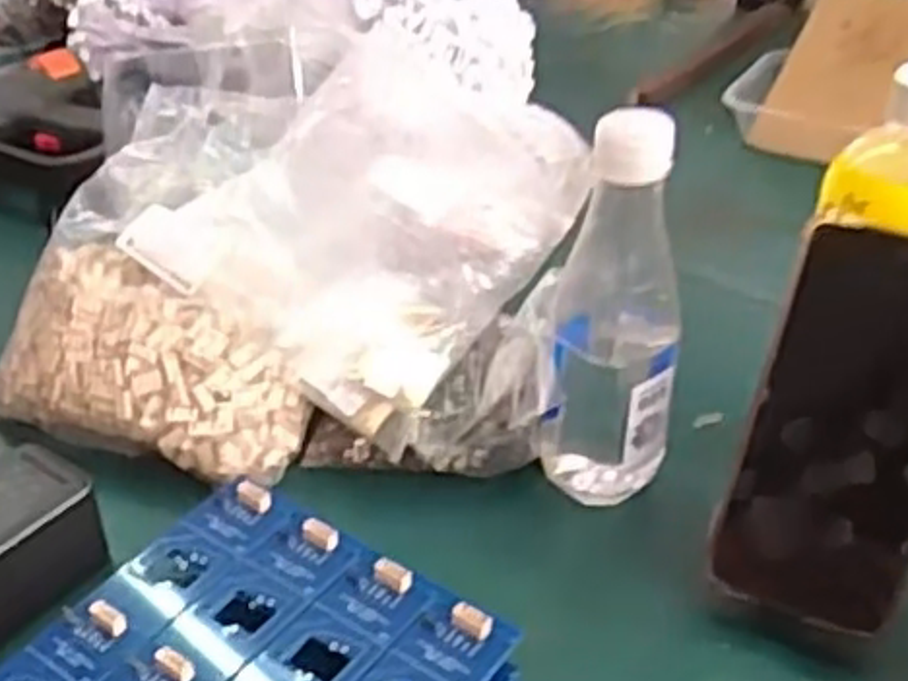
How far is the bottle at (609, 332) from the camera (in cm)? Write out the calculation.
Edge pixels: (639, 106), (596, 508)
Real size ≈ 19.1 cm
Size in the image = √((639 − 596)² + (508 − 106)²) = 404 px
Focal length ≈ 1140 px
Distance = focal length × real size / size in the image = 1140 × 19.1 / 404 = 53.9 cm
